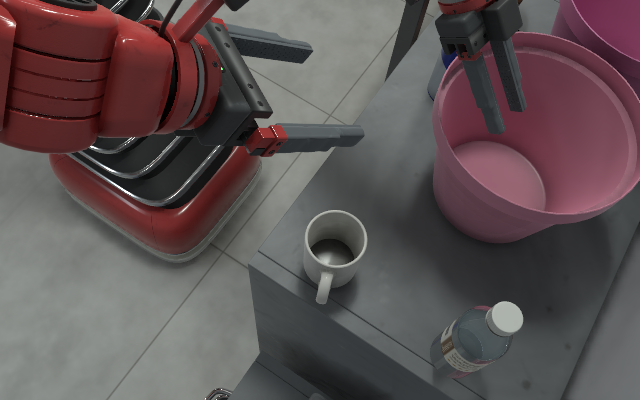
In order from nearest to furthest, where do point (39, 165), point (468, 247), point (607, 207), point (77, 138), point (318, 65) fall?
point (77, 138), point (607, 207), point (468, 247), point (39, 165), point (318, 65)

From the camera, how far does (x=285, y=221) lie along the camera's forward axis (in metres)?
0.858

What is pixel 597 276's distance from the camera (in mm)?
854

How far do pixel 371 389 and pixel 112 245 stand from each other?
3.454 feet

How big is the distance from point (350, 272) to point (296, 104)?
1.324m

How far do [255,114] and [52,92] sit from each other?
0.427ft

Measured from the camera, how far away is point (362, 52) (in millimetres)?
2135

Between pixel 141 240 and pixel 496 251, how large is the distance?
109.9cm

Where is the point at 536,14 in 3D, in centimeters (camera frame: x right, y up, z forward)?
(38.9, 33.4, 106.2)

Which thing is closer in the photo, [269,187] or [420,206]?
[420,206]

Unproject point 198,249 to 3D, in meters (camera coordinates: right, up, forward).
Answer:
(-0.353, -0.144, 1.714)

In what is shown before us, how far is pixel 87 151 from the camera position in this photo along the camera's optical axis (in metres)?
1.490

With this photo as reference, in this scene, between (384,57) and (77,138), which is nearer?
(77,138)

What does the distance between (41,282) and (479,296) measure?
4.437ft

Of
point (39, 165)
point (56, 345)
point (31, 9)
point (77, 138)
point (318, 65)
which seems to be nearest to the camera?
point (31, 9)

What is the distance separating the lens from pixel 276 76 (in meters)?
2.065

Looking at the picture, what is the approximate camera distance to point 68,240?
1.762 m

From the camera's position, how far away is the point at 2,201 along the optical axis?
1800mm

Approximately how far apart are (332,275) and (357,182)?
0.199m

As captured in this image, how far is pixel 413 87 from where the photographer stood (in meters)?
0.975

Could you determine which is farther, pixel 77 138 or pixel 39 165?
pixel 39 165

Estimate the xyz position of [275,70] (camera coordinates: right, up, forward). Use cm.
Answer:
(-15.6, 45.5, 207.6)

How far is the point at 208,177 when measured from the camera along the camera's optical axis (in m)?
1.610
